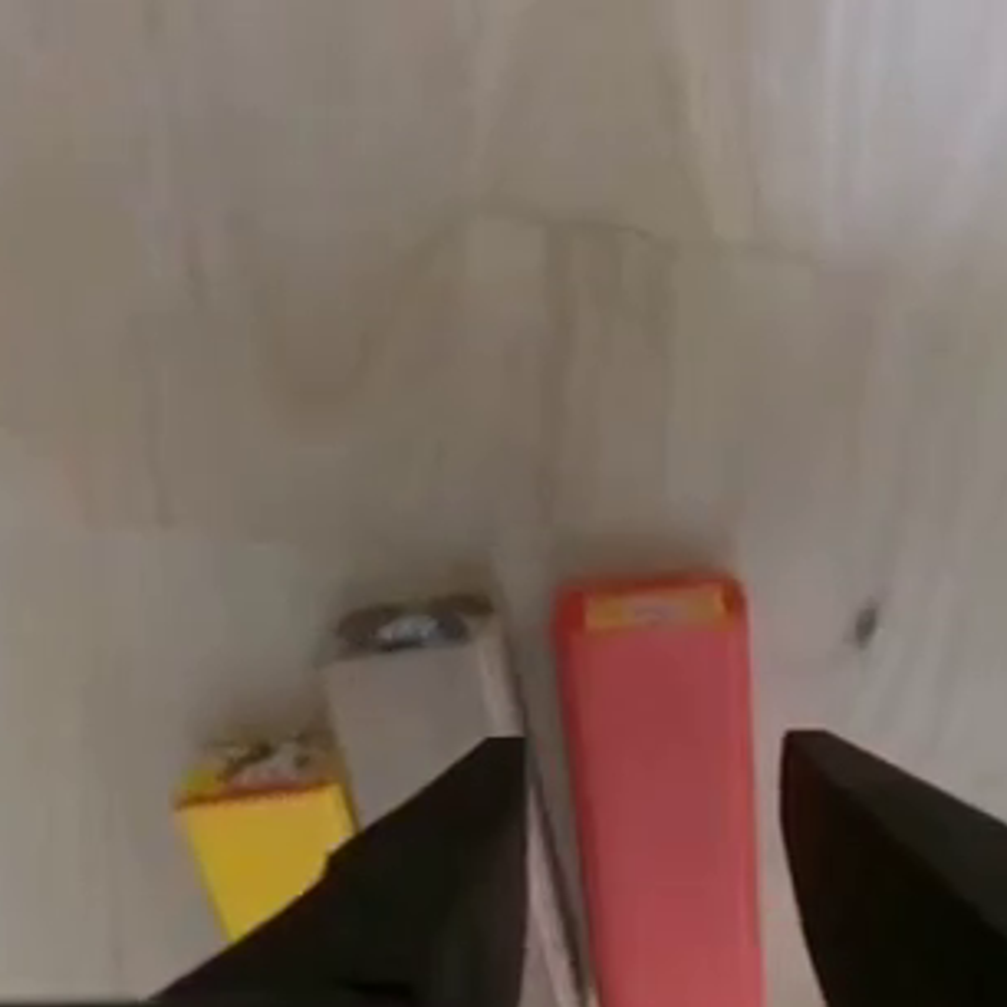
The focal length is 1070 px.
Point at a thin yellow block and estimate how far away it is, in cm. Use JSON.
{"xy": [261, 807], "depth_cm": 14.0}
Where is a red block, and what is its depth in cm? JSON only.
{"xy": [649, 630], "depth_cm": 13.1}
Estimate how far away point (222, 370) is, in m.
0.130
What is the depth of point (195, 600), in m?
0.143
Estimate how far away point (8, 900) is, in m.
0.164
